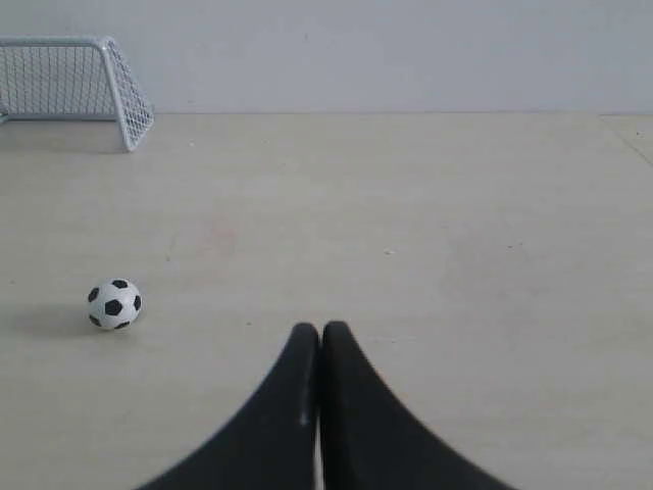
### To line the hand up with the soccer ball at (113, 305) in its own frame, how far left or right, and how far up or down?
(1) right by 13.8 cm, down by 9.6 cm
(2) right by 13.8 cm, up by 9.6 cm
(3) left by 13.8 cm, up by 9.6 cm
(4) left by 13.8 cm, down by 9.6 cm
4

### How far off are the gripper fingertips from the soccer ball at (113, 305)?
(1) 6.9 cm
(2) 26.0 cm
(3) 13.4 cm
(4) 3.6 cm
2

